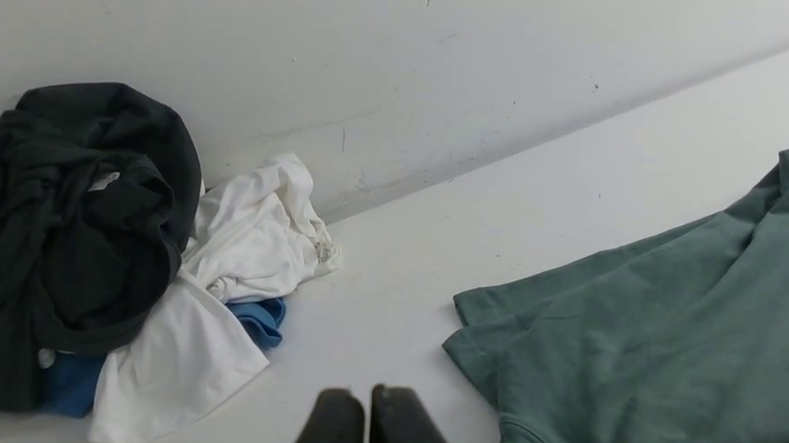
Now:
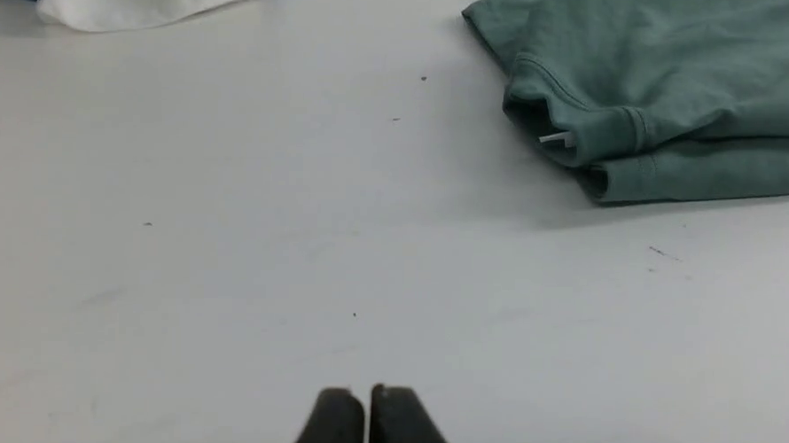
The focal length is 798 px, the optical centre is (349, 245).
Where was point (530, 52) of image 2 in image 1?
[510, 412]
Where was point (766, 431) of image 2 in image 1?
out of view
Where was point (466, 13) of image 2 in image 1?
[446, 347]
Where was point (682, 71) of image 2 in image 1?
[638, 412]
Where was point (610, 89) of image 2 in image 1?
[585, 436]
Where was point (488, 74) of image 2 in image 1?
[480, 412]
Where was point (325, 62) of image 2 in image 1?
hidden
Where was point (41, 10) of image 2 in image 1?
[91, 439]
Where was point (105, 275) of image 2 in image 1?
out of view
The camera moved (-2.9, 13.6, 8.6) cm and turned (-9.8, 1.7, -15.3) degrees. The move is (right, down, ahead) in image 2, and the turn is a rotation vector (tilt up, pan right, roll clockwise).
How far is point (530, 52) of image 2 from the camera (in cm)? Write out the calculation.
In image 1: (510, 412)
Lens distortion: small
Without the rotation = (510, 412) rotated by (9.8, -1.7, 15.3) degrees = (452, 306)
Disparity in y = 306 - 52 = 254 px
Pixels from centre = 306 - 245 = 61 px
Depth = (focal length * move down - pixels from centre * move ahead) / disparity = (798 * 13.6 - 61 * 8.6) / 254 = (10852.8 - 524.6) / 254 = 10328.2 / 254 = 40.7 cm
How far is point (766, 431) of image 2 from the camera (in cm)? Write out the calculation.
In image 1: out of view, so can't triangulate
Depth ≈ 26.5 cm
